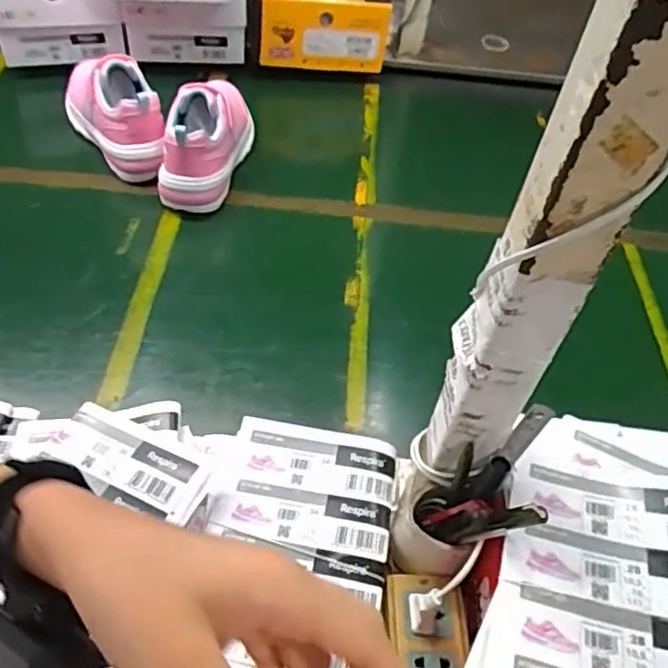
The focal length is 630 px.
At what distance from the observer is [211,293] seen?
2.299 feet

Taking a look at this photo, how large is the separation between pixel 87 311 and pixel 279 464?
317 mm

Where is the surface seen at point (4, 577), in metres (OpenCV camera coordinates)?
(-0.142, 0.105, 0.263)

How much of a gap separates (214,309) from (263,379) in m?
0.106

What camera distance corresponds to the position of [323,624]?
0.729ft

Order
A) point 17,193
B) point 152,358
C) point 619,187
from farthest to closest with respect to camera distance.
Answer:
1. point 17,193
2. point 152,358
3. point 619,187

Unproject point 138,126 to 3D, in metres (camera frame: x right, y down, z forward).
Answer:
(-0.248, -0.263, 0.778)

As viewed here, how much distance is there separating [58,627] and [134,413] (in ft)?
0.887

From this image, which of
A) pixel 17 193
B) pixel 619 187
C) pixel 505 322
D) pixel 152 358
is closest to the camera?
pixel 619 187

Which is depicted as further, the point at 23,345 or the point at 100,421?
the point at 23,345

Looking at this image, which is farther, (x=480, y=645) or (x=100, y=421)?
(x=100, y=421)

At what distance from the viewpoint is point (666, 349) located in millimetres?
712

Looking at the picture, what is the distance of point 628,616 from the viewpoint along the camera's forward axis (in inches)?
14.85

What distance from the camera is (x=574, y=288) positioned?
0.320 meters

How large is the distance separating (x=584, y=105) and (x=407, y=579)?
0.340 meters

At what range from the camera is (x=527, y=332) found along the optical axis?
0.345 meters

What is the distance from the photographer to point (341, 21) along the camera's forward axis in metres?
0.973

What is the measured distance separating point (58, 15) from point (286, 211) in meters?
0.474

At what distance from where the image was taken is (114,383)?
60.0cm

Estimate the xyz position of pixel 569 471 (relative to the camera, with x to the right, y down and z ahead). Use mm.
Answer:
(164, 96, 447)

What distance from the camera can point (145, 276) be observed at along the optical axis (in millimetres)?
715

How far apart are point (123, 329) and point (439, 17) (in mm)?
767

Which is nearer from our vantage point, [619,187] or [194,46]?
[619,187]
